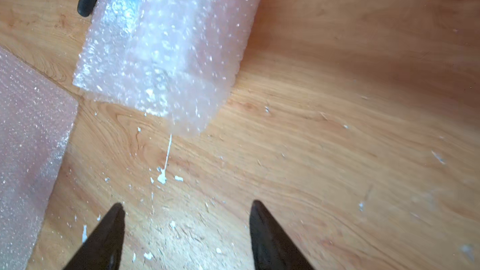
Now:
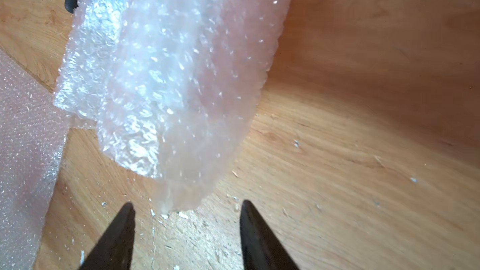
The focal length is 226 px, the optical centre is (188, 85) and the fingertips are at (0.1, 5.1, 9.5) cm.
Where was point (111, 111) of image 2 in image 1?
[131, 73]
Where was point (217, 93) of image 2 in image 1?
[208, 57]
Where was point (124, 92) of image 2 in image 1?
[141, 59]
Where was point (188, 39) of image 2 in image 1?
[189, 20]
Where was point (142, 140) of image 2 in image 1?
[156, 90]
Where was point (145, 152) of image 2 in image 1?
[157, 98]
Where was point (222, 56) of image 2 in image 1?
[212, 32]
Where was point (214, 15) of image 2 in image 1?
[206, 5]
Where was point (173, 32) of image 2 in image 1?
[178, 16]
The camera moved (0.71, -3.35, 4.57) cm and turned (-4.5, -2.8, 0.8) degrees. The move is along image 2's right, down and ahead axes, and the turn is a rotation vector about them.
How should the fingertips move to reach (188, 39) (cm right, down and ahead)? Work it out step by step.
Same point in image 1: (189, 20)
Lens distortion: small, but non-square pixels can throw off triangulation
Depth by eye ~ 10.7 cm
Right of the camera = (x - centre x) * depth / focal length = (188 - 188) * 10.7 / 226 = 0.0 cm
Down from the camera = (y - centre y) * depth / focal length = (39 - 85) * 10.7 / 226 = -2.2 cm
From the fingertips = (right, down, depth) - fingertips = (0.0, -2.2, 10.7) - (0.1, 5.1, 9.5) = (-0.1, -7.3, 1.2) cm
If I closed now, would that point be between the fingertips? no
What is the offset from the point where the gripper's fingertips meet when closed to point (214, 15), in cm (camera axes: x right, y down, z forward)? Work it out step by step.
Same point in image 1: (206, 5)
Lens distortion: small, but non-square pixels can throw off triangulation
Depth by eye ~ 10.6 cm
Right of the camera ~ 1.2 cm
Down from the camera ~ -3.1 cm
From the fingertips = (right, down, depth) - fingertips = (1.2, -3.1, 10.6) - (0.1, 5.1, 9.5) = (1.1, -8.2, 1.1) cm
If I closed now, would that point be between the fingertips? no
